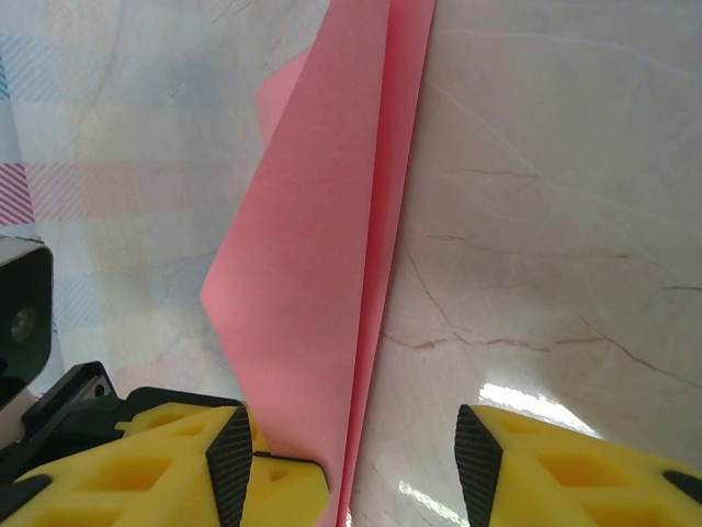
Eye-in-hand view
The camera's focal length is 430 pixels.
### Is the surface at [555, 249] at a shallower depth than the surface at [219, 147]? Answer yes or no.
Yes.

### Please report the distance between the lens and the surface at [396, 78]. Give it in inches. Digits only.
4.2

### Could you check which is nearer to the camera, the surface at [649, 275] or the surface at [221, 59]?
surface at [649, 275]

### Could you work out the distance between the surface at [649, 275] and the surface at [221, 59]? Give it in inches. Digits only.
6.5

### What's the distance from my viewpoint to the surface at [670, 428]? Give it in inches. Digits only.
3.2

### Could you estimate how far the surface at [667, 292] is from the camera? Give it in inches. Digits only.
3.1

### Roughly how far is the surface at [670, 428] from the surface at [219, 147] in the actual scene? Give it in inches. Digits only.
7.0

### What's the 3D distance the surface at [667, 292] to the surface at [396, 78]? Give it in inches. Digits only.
2.9

